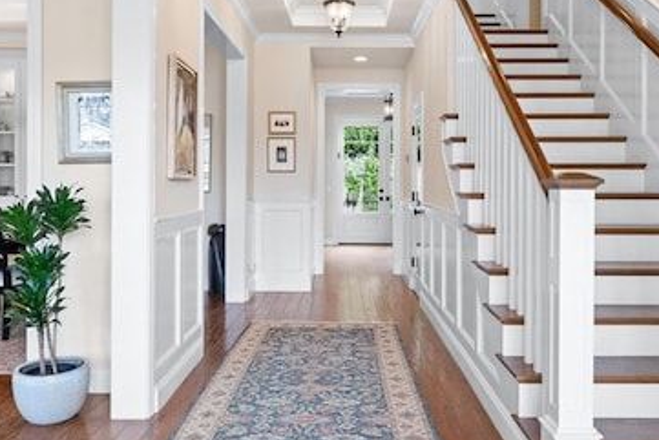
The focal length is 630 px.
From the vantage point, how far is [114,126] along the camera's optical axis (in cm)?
315

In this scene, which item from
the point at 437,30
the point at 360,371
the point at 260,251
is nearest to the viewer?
the point at 360,371

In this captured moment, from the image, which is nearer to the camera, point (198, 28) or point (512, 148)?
point (512, 148)

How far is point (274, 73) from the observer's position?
6.84 m

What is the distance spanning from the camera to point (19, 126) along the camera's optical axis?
7059 millimetres

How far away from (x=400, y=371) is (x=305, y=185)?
3299mm

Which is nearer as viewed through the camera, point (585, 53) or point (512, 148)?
point (512, 148)

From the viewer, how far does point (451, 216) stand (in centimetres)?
443

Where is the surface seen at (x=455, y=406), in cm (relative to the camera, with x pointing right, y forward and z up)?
(67, 340, -98)

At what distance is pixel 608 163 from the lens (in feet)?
12.6

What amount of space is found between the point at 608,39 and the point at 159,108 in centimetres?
295

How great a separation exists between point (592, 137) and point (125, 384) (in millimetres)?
3104

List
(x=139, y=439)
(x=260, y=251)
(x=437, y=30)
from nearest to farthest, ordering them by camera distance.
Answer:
1. (x=139, y=439)
2. (x=437, y=30)
3. (x=260, y=251)

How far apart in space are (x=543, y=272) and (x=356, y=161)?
10.0m

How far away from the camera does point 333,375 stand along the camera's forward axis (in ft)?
12.7

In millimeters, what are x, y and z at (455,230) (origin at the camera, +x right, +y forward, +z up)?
(864, 4315, -69)

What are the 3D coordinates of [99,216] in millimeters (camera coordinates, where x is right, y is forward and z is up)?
(-1278, 3540, 26)

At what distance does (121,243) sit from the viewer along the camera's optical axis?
126 inches

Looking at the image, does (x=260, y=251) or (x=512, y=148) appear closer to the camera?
(x=512, y=148)

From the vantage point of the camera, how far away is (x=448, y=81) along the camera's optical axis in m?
4.78

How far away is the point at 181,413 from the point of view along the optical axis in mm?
3317

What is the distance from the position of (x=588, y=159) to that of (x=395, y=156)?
170 inches

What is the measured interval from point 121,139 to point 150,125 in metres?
0.16
